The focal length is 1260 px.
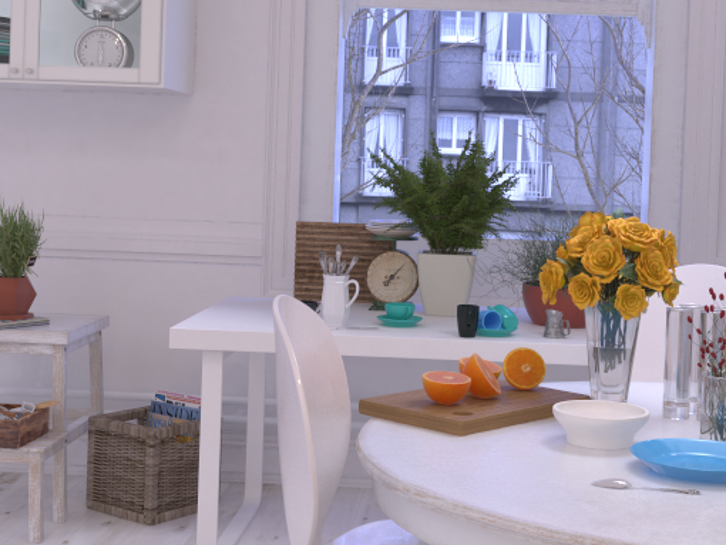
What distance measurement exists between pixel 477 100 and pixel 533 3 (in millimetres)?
3221

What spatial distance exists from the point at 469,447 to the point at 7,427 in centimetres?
189

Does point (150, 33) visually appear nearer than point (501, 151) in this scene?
Yes

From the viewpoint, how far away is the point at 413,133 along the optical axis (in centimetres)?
737

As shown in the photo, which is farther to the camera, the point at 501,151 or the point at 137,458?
the point at 501,151

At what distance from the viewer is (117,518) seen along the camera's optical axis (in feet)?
12.1

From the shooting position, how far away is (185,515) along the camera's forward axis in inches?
147

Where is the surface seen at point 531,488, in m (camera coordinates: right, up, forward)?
(0.22, -0.28, 1.65)

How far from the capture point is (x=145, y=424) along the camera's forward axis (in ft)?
12.8

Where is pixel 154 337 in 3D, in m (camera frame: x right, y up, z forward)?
(-0.68, -0.21, 4.17)

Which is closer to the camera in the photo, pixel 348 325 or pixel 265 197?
pixel 348 325

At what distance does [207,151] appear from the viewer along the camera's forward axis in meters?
4.11

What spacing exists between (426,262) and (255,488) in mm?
911

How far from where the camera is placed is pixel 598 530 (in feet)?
4.81

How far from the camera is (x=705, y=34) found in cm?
392

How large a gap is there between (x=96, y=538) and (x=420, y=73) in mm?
4391

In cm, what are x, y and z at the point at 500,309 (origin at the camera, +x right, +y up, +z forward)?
(35, -9, 317)

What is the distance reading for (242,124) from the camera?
4091mm

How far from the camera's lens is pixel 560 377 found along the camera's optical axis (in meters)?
4.06

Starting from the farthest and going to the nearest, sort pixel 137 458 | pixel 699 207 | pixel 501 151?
pixel 501 151, pixel 699 207, pixel 137 458

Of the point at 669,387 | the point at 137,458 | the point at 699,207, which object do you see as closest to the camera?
the point at 669,387

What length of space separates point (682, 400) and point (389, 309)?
125 centimetres

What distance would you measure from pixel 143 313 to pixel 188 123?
638 mm
